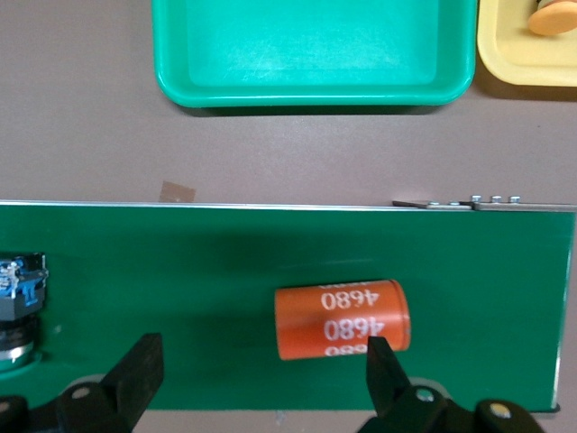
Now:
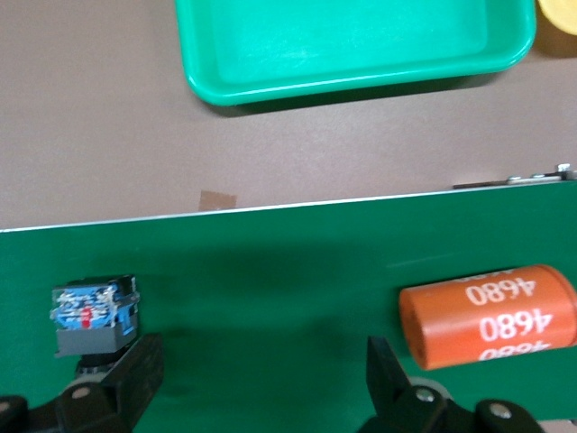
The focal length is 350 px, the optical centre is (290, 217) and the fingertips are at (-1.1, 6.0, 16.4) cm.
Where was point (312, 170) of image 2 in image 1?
[266, 174]
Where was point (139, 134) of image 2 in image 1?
[109, 123]
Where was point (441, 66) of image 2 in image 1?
[388, 94]
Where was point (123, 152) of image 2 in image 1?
[93, 138]
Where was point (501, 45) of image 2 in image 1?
[445, 81]
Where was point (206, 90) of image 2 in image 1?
[173, 91]
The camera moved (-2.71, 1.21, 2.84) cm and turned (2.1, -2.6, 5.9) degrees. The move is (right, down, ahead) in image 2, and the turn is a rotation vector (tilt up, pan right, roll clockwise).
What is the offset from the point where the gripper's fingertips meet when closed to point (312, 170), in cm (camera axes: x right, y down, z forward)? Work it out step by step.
Match in image 1: (266, 174)
Lens distortion: small
With the camera's turn undone = (266, 174) rotated by (-2.1, 2.6, -5.9) degrees = (278, 189)
Disparity in x = 278 - 312 = -34 px
Pixels from centre = 278 - 290 = -12 px
Depth = (focal length * move right - pixels from centre * move ahead) / disparity = (350 * (-2.71) - (-12) * 2.84) / (-34) = (-948.5 - (-34.08)) / (-34) = -914.42 / (-34) = 26.9 cm
Right of the camera = (x - centre x) * depth / focal length = (312 - 290) * 26.9 / 350 = 1.7 cm
Down from the camera = (y - centre y) * depth / focal length = (170 - 217) * 26.9 / 350 = -3.6 cm
From the fingertips = (right, down, depth) - fingertips = (1.7, -3.6, 26.9) - (-1.1, 6.0, 16.4) = (2.8, -9.6, 10.5) cm
Between the fingers? no
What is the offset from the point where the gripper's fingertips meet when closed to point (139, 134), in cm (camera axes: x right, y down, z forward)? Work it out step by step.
Match in image 1: (109, 123)
Lens distortion: small
With the camera's turn undone = (109, 123) rotated by (-2.1, 2.6, -5.9) degrees = (122, 156)
Disparity in y = 156 - 134 = 22 px
Pixels from centre = 156 - 217 = -61 px
Depth = (focal length * move down - pixels from centre * move ahead) / disparity = (350 * 1.21 - (-61) * 2.84) / 22 = (423.5 - (-173.24)) / 22 = 596.74 / 22 = 27.1 cm
Right of the camera = (x - centre x) * depth / focal length = (139 - 290) * 27.1 / 350 = -11.7 cm
Down from the camera = (y - centre y) * depth / focal length = (134 - 217) * 27.1 / 350 = -6.4 cm
From the fingertips = (right, down, depth) - fingertips = (-11.7, -6.4, 27.1) - (-1.1, 6.0, 16.4) = (-10.6, -12.4, 10.7) cm
Between the fingers? no
